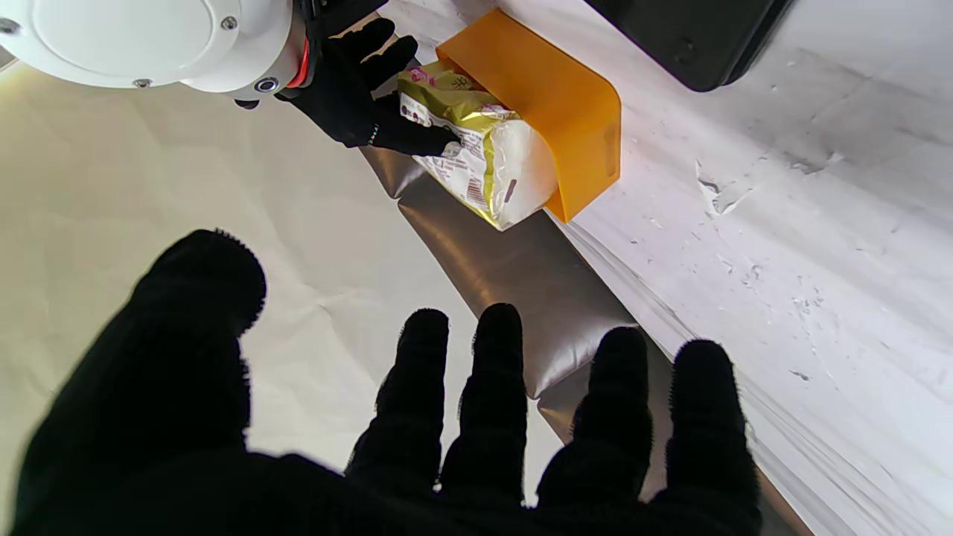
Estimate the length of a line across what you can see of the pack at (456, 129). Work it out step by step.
Physical size ~ 15.1 cm
Opposite edges: (399, 79), (543, 206)
Size in pixels = sqrt((543 - 399)**2 + (206 - 79)**2) = 192 px
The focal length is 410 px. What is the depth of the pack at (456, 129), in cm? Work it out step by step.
Distance = focal length * physical size / size in pixels = 410 * 15.1 / 192 = 32.2 cm
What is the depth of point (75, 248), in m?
0.687
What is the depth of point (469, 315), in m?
0.628
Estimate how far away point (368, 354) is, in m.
0.626
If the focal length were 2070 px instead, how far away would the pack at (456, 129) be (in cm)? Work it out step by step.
Distance = focal length * physical size / size in pixels = 2070 * 15.1 / 192 = 162.8 cm
